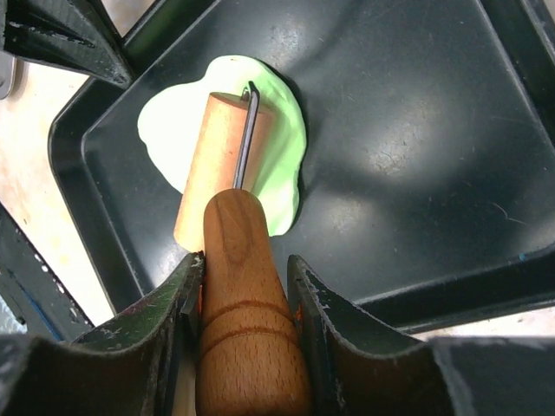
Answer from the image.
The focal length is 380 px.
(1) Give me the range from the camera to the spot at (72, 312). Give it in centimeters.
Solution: Roughly 40.2 centimeters.
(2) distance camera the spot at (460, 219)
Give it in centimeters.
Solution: Roughly 19.4 centimeters.
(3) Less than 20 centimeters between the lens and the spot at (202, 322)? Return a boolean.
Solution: True
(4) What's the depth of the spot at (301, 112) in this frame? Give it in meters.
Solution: Roughly 0.225 meters.
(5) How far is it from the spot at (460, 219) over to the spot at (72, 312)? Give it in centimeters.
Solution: Roughly 39.7 centimeters.
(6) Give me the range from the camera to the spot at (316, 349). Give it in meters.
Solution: Roughly 0.087 meters.
